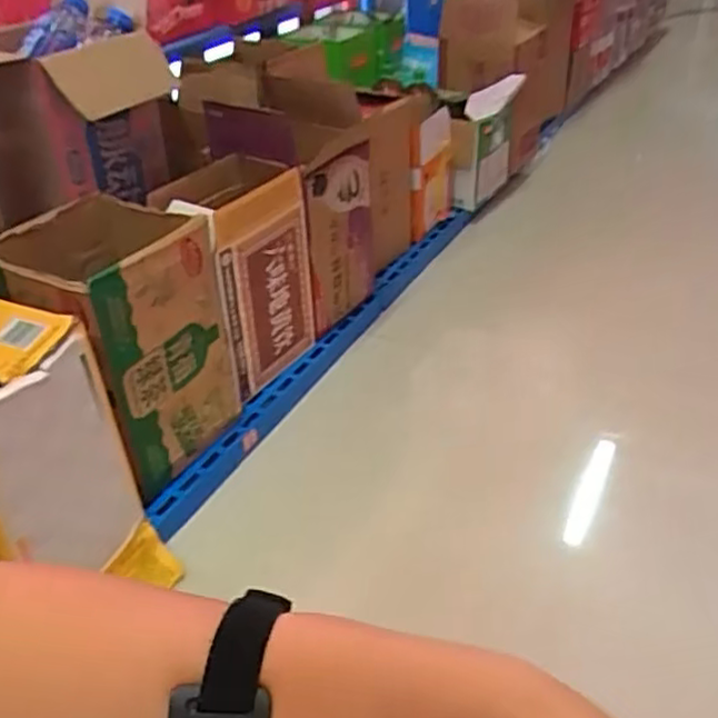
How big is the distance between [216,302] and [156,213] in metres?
0.160

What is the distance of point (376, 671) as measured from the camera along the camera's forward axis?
0.859 feet

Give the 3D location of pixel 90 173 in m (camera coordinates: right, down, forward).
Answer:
(-0.422, -0.291, 1.160)

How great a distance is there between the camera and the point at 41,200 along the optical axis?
115.8 centimetres

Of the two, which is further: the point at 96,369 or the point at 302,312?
the point at 302,312

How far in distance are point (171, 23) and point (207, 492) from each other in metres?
1.115

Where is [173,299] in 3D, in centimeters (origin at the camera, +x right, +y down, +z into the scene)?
(-26.2, -8.4, 104.5)

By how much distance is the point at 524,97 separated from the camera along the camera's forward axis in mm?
1951

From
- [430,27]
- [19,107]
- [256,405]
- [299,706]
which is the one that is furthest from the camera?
[430,27]

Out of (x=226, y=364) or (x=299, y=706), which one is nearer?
(x=299, y=706)

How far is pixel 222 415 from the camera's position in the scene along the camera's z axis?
1.201 meters

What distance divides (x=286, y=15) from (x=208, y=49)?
0.364m

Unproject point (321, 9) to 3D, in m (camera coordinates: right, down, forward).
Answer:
(-0.105, -0.990, 2.088)

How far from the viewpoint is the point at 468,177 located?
73.19 inches

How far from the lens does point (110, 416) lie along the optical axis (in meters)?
0.985

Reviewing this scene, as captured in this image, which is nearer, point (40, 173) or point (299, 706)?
point (299, 706)

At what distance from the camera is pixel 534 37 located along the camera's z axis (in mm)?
1915

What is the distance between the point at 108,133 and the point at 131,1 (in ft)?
0.883

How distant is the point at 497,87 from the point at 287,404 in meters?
1.026

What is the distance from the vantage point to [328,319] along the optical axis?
143.2 centimetres

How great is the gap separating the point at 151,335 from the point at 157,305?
0.042 m

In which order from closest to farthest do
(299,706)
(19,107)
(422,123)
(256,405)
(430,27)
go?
(299,706)
(19,107)
(256,405)
(422,123)
(430,27)

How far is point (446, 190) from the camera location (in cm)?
180.8
